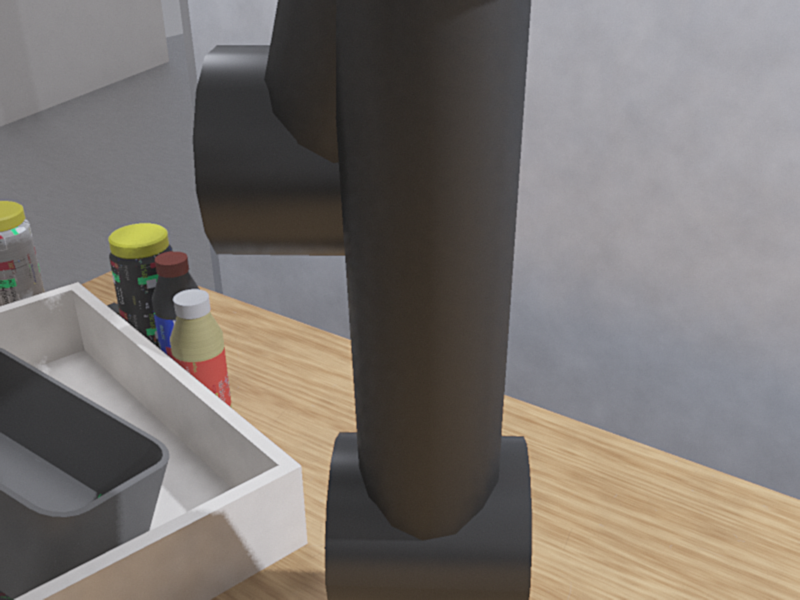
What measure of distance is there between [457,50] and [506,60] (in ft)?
0.073

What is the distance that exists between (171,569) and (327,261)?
1.991ft

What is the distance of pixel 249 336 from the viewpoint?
0.955 meters

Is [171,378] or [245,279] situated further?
[245,279]

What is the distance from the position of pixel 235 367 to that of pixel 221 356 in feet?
0.394

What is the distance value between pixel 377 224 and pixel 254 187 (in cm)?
6.3

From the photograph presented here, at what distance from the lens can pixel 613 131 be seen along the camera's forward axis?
2.786 feet

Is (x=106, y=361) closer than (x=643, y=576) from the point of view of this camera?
No

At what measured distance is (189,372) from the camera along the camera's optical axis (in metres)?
0.771

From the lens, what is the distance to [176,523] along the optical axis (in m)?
0.588

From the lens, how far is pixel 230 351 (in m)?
0.927

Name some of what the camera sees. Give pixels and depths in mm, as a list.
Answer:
- bottle (200,343): 761 mm

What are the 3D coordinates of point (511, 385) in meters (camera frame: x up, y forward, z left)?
(-0.103, 1.051, -0.134)

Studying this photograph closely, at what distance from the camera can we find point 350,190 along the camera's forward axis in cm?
36.2

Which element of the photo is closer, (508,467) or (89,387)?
(508,467)

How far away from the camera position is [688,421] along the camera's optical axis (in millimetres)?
930

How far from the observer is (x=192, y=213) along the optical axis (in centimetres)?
344.6

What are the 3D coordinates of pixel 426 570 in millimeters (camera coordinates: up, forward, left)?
(-144, 466, -14)
